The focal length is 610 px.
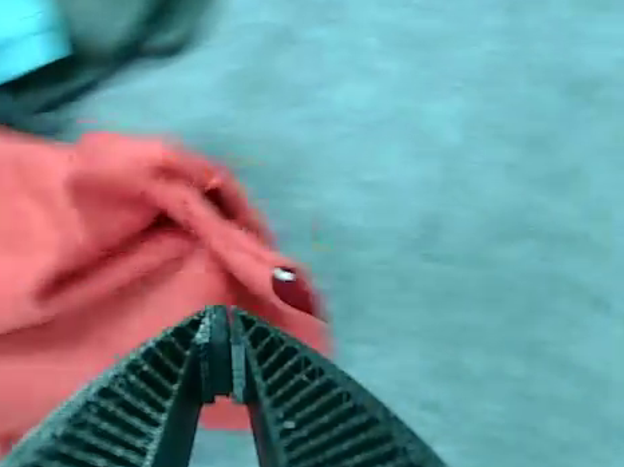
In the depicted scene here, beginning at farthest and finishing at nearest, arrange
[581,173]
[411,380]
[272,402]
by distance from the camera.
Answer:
[581,173]
[411,380]
[272,402]

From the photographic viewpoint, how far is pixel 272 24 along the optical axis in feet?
0.889

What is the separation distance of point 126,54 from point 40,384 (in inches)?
5.46

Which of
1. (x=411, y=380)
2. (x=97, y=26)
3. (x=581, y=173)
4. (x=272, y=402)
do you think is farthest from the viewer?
(x=581, y=173)

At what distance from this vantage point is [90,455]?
0.084m

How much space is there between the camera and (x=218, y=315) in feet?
0.419

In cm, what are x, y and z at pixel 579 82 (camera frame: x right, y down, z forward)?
(12.4, -7.1, 29.6)

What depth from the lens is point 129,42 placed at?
249 millimetres

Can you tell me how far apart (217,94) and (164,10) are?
0.138 ft

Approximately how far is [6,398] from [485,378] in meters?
0.193

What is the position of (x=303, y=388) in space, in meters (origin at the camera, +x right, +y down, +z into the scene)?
(-0.002, 0.026, 0.103)

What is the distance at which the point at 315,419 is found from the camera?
0.315 feet

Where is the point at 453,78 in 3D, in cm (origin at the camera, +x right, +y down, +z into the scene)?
(6.4, -7.1, 28.5)

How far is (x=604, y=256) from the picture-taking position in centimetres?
28.8

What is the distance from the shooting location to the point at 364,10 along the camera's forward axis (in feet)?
0.919

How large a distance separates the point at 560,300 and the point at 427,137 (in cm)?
9.2

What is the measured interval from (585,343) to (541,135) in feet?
0.309

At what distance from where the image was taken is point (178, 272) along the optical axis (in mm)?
225

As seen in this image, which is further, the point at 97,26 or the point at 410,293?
the point at 410,293

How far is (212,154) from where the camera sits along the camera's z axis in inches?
10.25

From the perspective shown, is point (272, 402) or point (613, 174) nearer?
point (272, 402)

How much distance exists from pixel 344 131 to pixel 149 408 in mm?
196

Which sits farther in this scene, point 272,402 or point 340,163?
point 340,163
